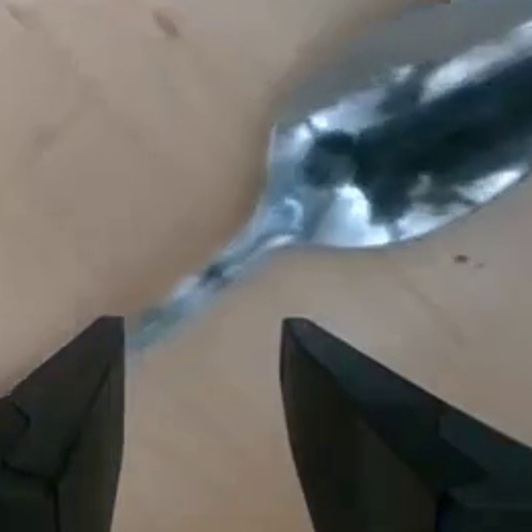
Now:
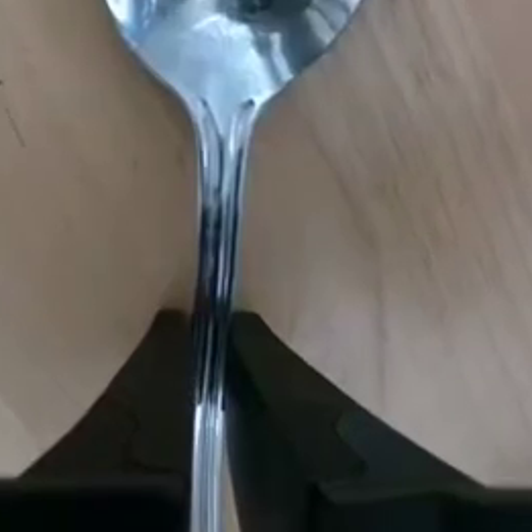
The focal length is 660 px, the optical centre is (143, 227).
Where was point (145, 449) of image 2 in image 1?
on the gripper
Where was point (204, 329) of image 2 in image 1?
on the gripper
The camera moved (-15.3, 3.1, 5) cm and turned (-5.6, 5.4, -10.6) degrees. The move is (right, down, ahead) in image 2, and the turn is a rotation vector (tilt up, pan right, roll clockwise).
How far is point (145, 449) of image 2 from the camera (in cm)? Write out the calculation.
In image 1: it moves with the camera, so can't triangulate
Estimated depth ≈ 6.3 cm
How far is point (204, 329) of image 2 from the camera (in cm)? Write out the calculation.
In image 1: it moves with the camera, so can't triangulate
Estimated depth ≈ 9.3 cm
